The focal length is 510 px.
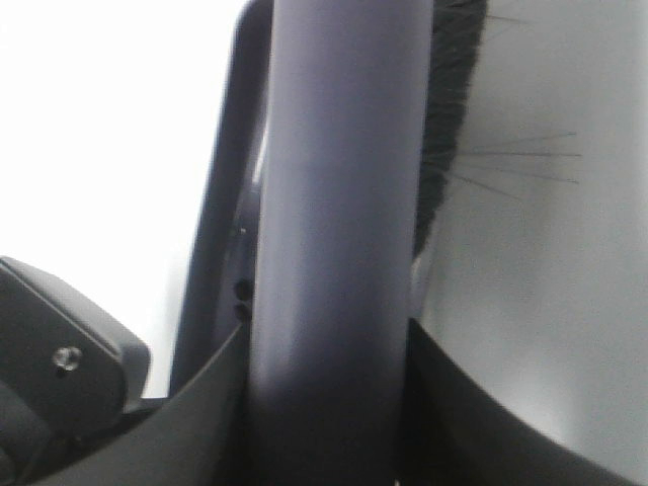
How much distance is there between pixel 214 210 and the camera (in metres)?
0.23

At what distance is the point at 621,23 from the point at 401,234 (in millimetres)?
89

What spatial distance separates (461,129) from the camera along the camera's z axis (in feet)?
0.51

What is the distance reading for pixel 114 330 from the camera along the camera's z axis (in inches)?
6.53

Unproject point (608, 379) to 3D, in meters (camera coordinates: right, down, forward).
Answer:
(0.077, 0.042, 0.138)

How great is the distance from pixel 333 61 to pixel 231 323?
0.585 feet

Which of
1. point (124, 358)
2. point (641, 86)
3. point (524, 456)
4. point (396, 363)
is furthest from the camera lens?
point (124, 358)

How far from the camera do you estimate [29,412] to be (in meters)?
0.15

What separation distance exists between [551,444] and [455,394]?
17mm

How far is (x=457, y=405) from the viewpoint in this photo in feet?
0.26

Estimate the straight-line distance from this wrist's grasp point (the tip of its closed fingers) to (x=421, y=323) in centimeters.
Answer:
6.2

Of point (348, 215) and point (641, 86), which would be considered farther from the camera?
point (641, 86)

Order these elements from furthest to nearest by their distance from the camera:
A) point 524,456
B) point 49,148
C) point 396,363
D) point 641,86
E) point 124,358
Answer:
point 49,148
point 124,358
point 641,86
point 396,363
point 524,456

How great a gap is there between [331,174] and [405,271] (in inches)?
0.88

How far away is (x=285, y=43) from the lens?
90mm

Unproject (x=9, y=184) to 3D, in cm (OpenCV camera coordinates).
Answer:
(-25.1, -3.3, 40.9)

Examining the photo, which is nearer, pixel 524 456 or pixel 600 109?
pixel 524 456

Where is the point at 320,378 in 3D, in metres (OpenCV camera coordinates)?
(-0.001, 0.025, 0.084)

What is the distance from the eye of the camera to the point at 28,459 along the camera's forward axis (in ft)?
0.50

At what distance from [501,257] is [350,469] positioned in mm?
90

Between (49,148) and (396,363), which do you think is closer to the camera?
(396,363)

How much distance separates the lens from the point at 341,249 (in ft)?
0.27

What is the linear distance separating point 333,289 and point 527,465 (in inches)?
1.44

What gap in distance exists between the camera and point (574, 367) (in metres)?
0.14

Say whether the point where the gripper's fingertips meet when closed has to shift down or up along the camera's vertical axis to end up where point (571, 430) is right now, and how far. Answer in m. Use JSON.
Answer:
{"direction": "down", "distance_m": 0.027}

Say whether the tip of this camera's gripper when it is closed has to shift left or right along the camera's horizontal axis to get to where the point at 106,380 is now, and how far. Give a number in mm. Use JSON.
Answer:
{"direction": "left", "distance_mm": 64}

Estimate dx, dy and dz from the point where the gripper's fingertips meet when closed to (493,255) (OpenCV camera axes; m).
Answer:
(0.051, -0.022, 0.034)
